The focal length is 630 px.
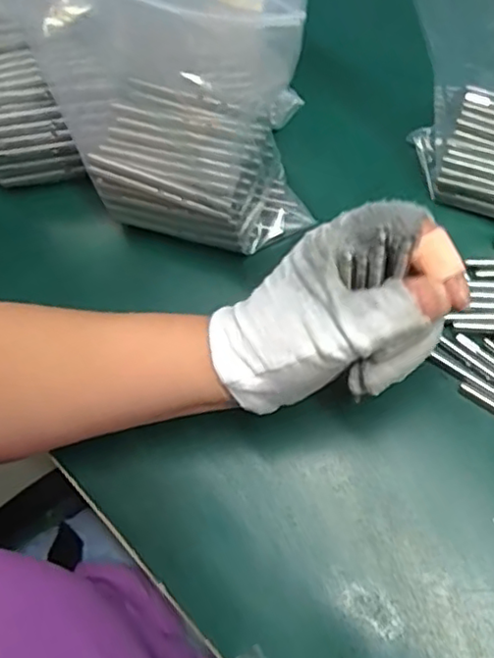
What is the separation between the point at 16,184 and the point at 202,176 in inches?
5.67

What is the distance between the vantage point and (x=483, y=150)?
0.356 meters

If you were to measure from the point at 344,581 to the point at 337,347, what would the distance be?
0.442 ft

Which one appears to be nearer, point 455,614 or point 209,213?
point 455,614

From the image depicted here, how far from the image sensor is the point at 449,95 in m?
0.367

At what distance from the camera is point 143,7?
361 millimetres

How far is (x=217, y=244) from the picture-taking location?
0.380 m

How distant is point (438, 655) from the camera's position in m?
0.285

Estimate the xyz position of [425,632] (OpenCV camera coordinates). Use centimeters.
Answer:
(8.9, 15.0, 29.0)

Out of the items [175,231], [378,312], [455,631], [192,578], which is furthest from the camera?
[175,231]

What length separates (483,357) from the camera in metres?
0.333

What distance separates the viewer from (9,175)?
417mm

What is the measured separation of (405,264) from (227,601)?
0.191 metres

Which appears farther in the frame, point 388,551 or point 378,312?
point 388,551

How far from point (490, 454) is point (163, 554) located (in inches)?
7.08

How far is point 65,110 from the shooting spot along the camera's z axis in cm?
38.7

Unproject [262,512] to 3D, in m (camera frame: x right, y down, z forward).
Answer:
(0.010, 0.097, 0.325)

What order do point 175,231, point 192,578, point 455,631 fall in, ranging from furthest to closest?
1. point 175,231
2. point 192,578
3. point 455,631

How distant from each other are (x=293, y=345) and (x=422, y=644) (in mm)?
166

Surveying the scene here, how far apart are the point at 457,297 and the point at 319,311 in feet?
0.178

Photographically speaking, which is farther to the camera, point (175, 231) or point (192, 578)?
point (175, 231)

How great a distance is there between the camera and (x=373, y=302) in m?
0.242

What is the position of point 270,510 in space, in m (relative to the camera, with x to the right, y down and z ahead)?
(0.014, 0.096, 0.324)
